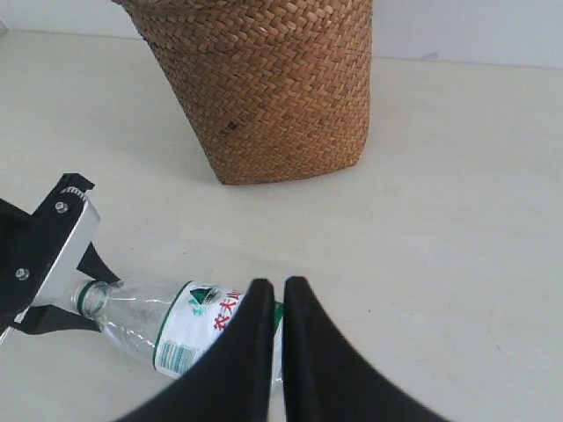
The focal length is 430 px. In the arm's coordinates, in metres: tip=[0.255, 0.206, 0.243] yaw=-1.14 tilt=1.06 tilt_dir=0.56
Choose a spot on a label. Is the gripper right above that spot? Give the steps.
Label: at (193, 321)
Spot straight below the gripper: below the image
Gap right in the image: about -0.108 m
Gap up in the image: about 0.085 m
Image right, in the arm's axes = (cos(yaw), sin(yaw)) = (cos(-1.14), sin(-1.14)) = (0.418, -0.909)
Image up, in the arm's axes = (-sin(yaw), cos(yaw)) = (0.909, 0.418)
Move = gap right * image right + gap up * image up = -0.108 * (0.418, -0.909) + 0.085 * (0.909, 0.418) = (0.032, 0.134) m
Target = tip + move = (0.255, 0.206) + (0.032, 0.134) = (0.287, 0.340) m
Distance to move = sqrt(0.032^2 + 0.134^2) = 0.138 m
Lined up (within 0.02 m)? 0.138 >= 0.02, so no
